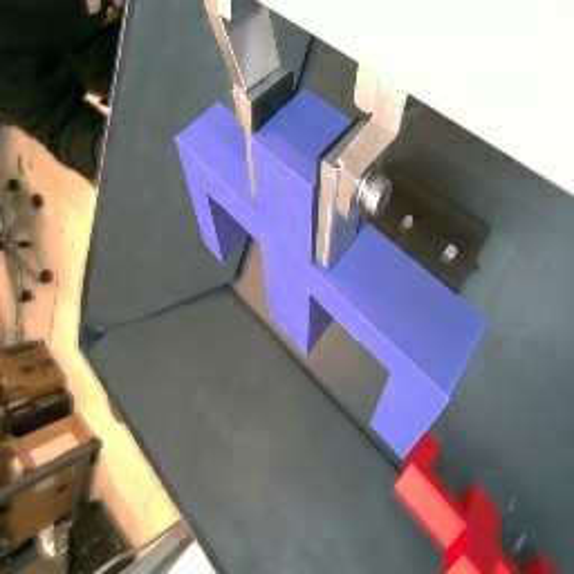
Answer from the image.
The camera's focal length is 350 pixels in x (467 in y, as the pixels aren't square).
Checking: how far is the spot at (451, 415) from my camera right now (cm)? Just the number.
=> 38.5
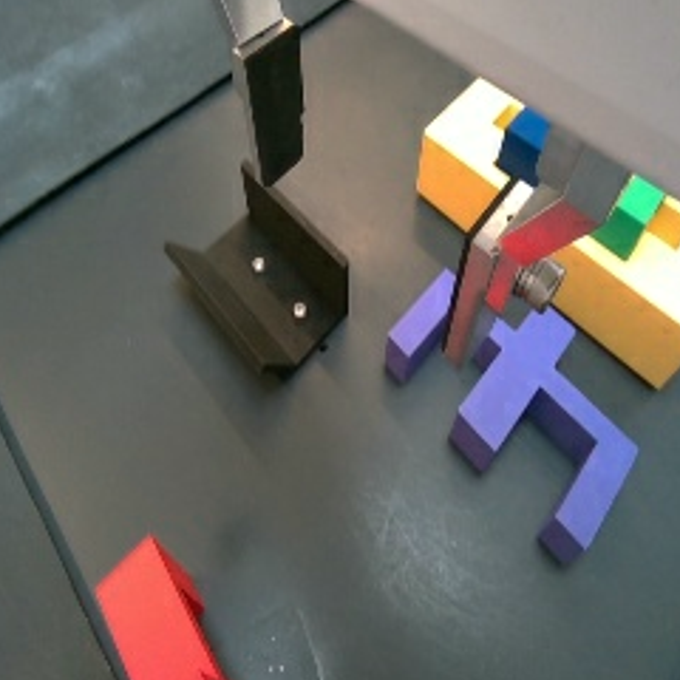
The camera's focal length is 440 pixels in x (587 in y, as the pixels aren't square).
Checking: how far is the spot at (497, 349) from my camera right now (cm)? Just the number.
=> 31.6
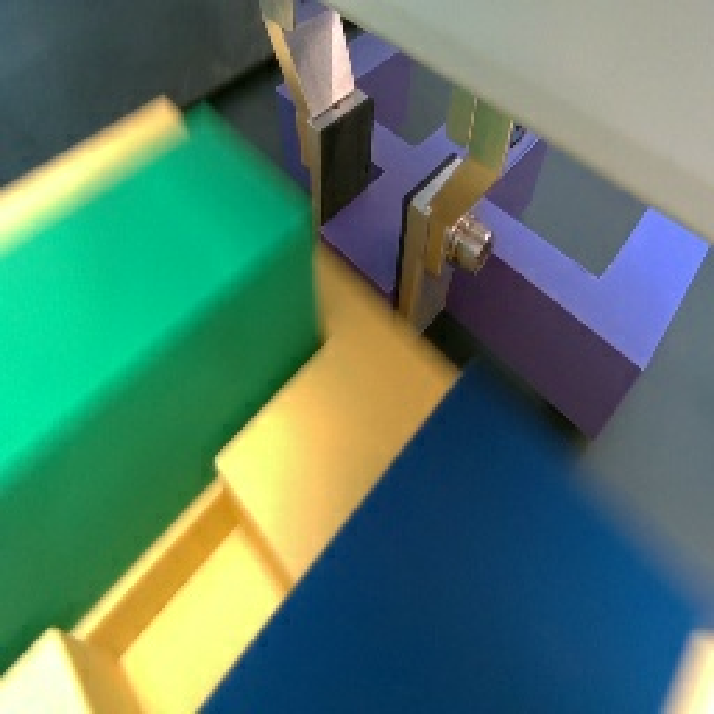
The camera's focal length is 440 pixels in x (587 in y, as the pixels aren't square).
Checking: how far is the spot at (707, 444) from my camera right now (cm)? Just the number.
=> 15.2
